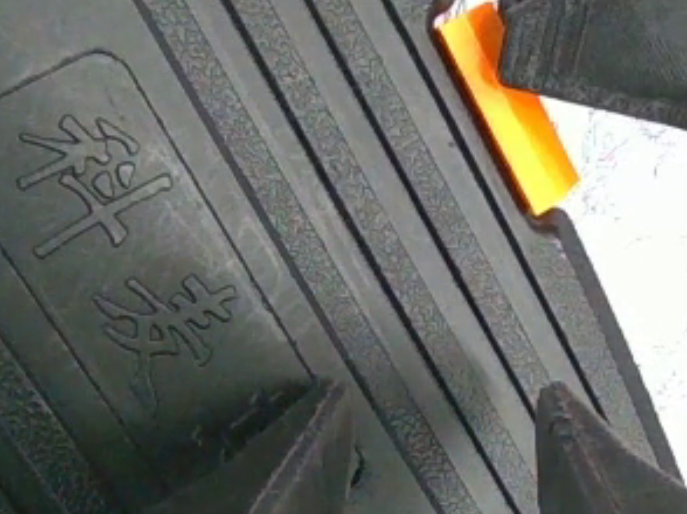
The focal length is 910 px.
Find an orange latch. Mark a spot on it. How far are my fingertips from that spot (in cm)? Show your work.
Where the fingertips would meet: at (437, 402), depth ≈ 14.9 cm
Orange latch: at (515, 117), depth ≈ 15.6 cm
Forward = object depth - fingertip depth = 15.6 - 14.9 = 0.7 cm
Right of the fingertips ≈ 1.3 cm
Down from the fingertips ≈ -4.8 cm
Distance = sqrt(forward^2 + right^2 + down^2) = sqrt(0.7^2 + 1.3^2 + (-4.8)^2) = 5.0 cm
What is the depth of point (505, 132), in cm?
15.5
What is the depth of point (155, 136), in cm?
13.0
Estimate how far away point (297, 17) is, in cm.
14.0
